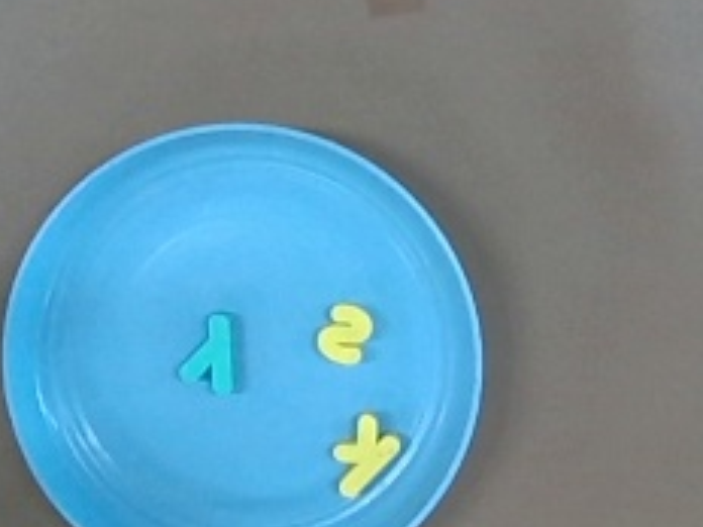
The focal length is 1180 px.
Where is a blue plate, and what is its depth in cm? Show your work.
Position in the image: (183, 398)
Edge pixels: (4, 360), (480, 360)
Size in pixels = 480 - 4 = 476 px
Real size ≈ 19.7 cm
Distance from the camera = focal length · real size / size in pixels = 1180 · 19.7 / 476 = 48.8 cm
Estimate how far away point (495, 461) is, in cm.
50.4
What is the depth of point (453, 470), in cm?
47.9
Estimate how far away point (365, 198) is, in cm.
48.8
